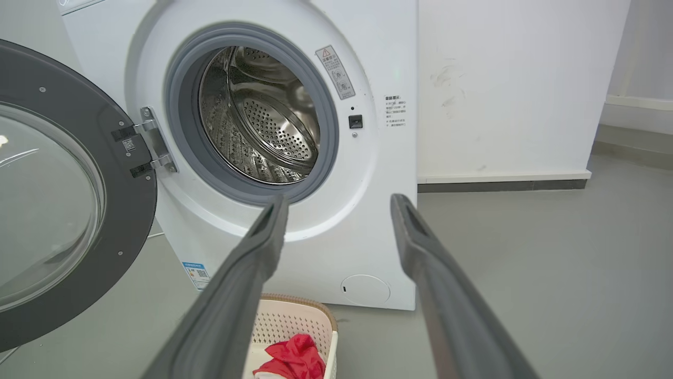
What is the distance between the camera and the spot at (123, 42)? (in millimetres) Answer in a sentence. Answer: The spot at (123, 42) lies at roughly 424 millimetres from the camera.
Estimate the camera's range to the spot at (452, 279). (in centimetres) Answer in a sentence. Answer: The estimated depth of the spot at (452, 279) from the camera is 7.2 centimetres.
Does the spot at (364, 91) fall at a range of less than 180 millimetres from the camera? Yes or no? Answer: no
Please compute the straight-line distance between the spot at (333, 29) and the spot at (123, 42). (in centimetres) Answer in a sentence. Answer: Measured in 3D, the distance from the spot at (333, 29) to the spot at (123, 42) is 36.2 centimetres.
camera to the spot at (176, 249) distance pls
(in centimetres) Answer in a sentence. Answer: The spot at (176, 249) lies at roughly 66.6 centimetres from the camera.
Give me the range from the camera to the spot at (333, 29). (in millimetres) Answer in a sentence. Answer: The depth of the spot at (333, 29) is 367 millimetres.
